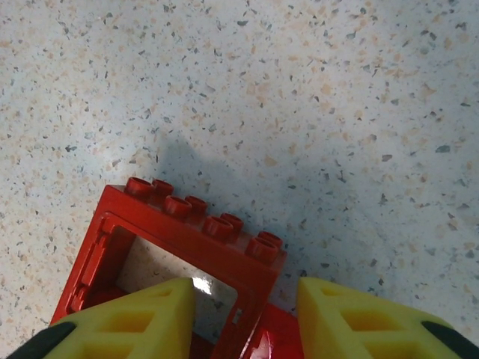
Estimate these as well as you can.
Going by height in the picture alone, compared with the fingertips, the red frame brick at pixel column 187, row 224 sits higher.
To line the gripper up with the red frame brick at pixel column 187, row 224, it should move 2 cm to the left and 2 cm up.
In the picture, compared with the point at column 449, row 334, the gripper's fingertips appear higher.
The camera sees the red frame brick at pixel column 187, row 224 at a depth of 9 cm.
